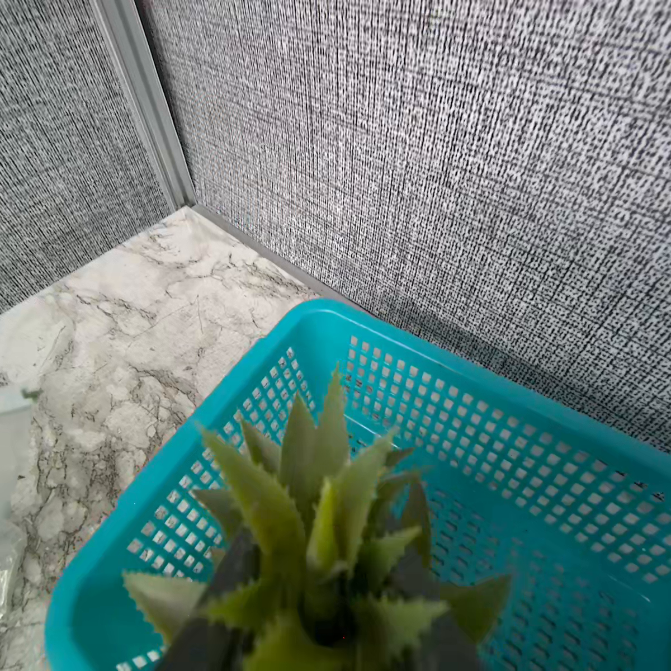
How far away is the teal basket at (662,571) from the hand's fingertips? 29.1 centimeters
